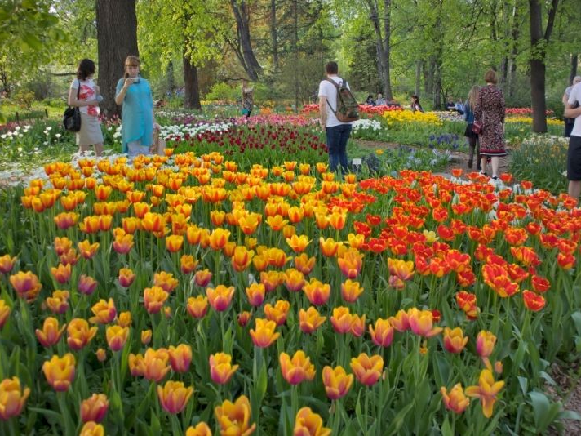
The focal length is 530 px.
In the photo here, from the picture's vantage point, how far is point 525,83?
32.1m

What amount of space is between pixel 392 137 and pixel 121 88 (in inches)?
328

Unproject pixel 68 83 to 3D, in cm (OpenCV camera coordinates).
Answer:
(-1982, -1197, 4738)

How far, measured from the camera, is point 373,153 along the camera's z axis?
30.5 feet

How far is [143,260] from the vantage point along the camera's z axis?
2.63 meters

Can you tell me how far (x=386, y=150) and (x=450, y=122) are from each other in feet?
25.7

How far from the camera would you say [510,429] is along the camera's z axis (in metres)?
1.91

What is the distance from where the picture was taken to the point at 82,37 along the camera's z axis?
864 inches

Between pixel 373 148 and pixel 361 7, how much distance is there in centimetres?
1627

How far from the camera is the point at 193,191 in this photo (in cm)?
314

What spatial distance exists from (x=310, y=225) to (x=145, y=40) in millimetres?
19353

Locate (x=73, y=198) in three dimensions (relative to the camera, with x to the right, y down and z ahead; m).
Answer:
(-1.13, -0.10, 2.78)

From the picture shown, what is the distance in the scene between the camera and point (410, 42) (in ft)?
83.7

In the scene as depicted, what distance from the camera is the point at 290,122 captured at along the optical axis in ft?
45.2

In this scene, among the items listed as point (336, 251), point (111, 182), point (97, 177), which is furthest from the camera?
point (97, 177)

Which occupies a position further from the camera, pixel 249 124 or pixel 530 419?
pixel 249 124

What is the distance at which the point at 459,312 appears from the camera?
100 inches

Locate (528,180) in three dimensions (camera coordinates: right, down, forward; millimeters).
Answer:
(3369, -537, 7452)

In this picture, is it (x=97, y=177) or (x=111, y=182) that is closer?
(x=111, y=182)

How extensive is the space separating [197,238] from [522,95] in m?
33.0

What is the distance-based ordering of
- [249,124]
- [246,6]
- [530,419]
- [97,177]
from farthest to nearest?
[246,6], [249,124], [97,177], [530,419]

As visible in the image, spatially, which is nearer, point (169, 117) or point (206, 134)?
point (206, 134)

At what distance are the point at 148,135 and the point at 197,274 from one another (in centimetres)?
463
